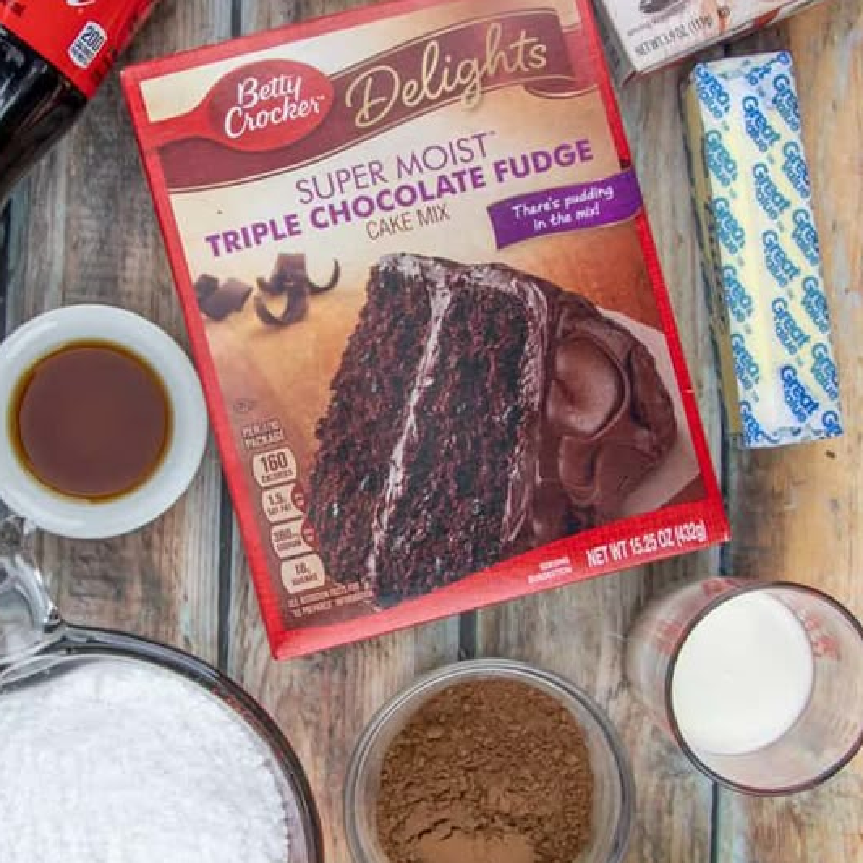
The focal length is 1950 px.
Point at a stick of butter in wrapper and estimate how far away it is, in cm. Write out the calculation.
Pixel: (761, 250)
Edges: (734, 60), (787, 442)
Apparent size = sqrt((787 - 734)^2 + (442 - 60)^2) = 386 px
Actual size: about 12.0 cm
Depth = focal length * actual size / apparent size = 1950 * 12.0 / 386 = 60.6 cm
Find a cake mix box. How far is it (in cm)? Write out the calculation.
Pixel: (425, 308)
Edges: (348, 13), (504, 598)
Apparent size = sqrt((504 - 348)^2 + (598 - 13)^2) = 605 px
Actual size: about 18.9 cm
Depth = focal length * actual size / apparent size = 1950 * 18.9 / 605 = 60.9 cm
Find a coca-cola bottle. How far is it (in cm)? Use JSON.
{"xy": [15, 12], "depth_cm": 56.3}
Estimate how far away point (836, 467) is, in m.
0.63
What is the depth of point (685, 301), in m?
0.63
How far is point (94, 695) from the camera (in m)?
0.56
